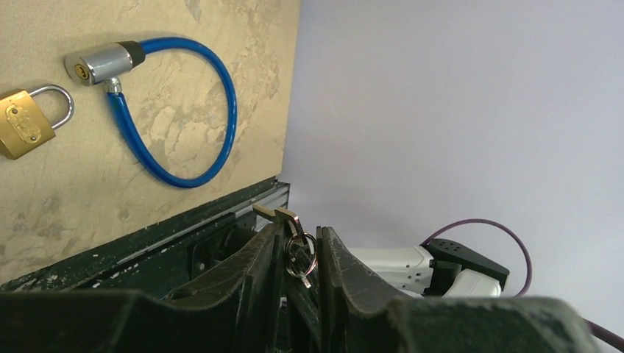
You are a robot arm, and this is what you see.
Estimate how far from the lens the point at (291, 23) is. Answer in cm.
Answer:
64.0 cm or so.
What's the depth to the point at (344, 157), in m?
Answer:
It's about 0.735 m away.
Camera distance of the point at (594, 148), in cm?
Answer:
The depth is 60.2 cm.
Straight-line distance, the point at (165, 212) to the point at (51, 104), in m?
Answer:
0.175 m
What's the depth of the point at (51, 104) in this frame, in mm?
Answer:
231 mm or so.
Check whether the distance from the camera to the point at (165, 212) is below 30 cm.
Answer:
nope
